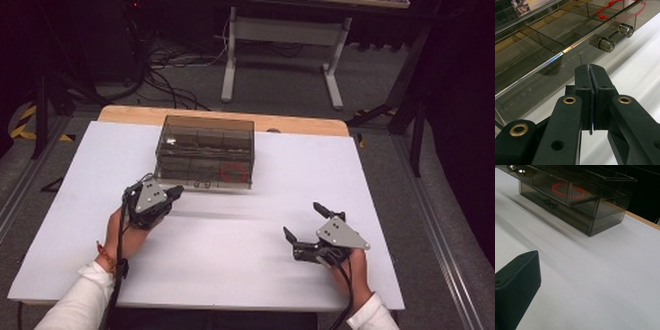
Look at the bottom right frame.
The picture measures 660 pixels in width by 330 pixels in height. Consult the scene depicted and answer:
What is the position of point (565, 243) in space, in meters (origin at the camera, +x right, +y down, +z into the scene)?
(-0.019, -0.007, 0.251)

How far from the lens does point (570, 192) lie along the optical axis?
19.2 cm

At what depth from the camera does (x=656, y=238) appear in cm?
33.0

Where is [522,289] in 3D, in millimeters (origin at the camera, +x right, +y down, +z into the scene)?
(-26, 20, 74)

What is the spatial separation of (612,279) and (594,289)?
1.30 inches

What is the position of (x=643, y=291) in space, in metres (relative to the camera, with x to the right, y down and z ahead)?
(0.087, 0.058, 0.191)

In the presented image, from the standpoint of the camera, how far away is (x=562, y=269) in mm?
198

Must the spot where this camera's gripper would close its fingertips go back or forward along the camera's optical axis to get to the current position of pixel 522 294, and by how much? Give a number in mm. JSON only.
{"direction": "back", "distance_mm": 37}

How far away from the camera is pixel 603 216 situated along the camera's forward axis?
280 millimetres

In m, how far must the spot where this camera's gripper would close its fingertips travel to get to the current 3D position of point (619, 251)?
0.16

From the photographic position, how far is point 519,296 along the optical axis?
0.236ft

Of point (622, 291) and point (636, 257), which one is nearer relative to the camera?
point (622, 291)

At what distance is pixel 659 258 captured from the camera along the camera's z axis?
265 mm

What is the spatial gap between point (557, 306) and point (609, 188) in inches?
7.88

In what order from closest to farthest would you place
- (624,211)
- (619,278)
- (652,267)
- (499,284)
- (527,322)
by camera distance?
1. (499,284)
2. (527,322)
3. (619,278)
4. (652,267)
5. (624,211)

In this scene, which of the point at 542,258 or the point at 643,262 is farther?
the point at 643,262

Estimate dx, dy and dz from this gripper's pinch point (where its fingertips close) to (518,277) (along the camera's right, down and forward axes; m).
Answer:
(-0.046, 0.007, -0.041)

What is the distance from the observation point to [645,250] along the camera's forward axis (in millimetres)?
279

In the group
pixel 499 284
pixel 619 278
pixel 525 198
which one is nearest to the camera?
pixel 499 284

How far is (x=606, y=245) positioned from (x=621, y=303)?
12.2 centimetres

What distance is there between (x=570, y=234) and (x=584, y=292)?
0.13 m

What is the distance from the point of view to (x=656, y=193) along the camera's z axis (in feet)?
5.11

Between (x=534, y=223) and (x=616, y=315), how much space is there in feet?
0.70

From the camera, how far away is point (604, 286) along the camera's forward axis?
0.19 metres

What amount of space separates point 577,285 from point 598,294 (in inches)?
1.05

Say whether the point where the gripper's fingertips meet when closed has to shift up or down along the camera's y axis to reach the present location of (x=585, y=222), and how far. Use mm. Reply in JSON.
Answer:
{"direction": "up", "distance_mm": 53}
